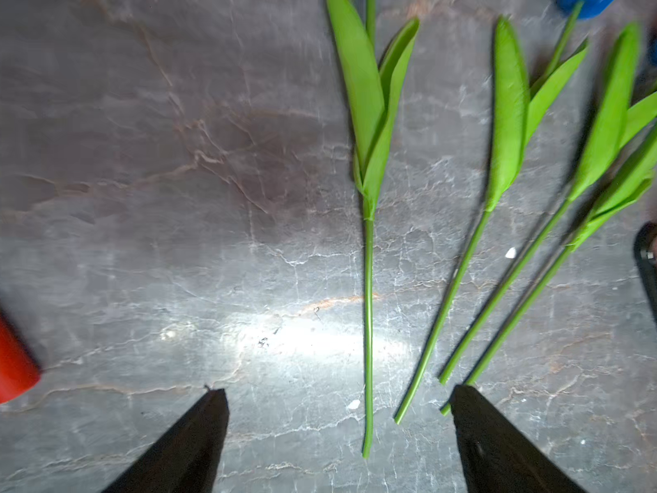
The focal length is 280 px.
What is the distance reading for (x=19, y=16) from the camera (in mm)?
128

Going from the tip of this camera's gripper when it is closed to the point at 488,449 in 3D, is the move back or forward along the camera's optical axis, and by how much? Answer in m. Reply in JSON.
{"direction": "back", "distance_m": 0.023}

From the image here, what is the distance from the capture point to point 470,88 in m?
0.177

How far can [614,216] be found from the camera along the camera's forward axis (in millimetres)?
224

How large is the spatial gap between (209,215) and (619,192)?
289mm

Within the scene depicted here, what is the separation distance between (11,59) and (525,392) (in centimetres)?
38.7

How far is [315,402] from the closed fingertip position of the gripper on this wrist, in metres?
0.110

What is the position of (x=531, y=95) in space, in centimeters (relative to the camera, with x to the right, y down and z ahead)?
(13.3, -9.3, 17.5)

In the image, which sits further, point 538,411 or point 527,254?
point 538,411

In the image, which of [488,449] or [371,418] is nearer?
[488,449]

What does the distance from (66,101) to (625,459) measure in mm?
546

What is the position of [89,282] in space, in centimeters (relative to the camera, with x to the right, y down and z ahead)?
(-12.5, 1.8, 15.1)

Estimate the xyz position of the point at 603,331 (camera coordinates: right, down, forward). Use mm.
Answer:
(255, 74, 245)

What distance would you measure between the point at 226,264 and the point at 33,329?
0.099 metres

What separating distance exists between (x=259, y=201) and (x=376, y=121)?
3.10 inches

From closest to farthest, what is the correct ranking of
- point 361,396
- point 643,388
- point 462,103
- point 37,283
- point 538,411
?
point 37,283 → point 462,103 → point 361,396 → point 538,411 → point 643,388

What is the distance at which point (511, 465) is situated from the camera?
0.063m

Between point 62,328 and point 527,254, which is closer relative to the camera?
point 62,328

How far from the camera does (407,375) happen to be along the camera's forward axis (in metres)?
0.205

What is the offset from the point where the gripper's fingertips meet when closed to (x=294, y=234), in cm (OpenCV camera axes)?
(-2.5, -5.7, 7.4)

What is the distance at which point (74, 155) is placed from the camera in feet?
0.460

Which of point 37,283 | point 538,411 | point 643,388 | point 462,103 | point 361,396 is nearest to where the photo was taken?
point 37,283

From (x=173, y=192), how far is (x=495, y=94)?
20.9cm

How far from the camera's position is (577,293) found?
22.9 centimetres

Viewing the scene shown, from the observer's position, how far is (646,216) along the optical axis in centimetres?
23.2

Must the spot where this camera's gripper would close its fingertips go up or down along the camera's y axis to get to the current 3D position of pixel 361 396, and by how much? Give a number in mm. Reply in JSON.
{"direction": "down", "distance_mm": 51}

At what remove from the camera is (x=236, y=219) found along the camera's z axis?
161mm
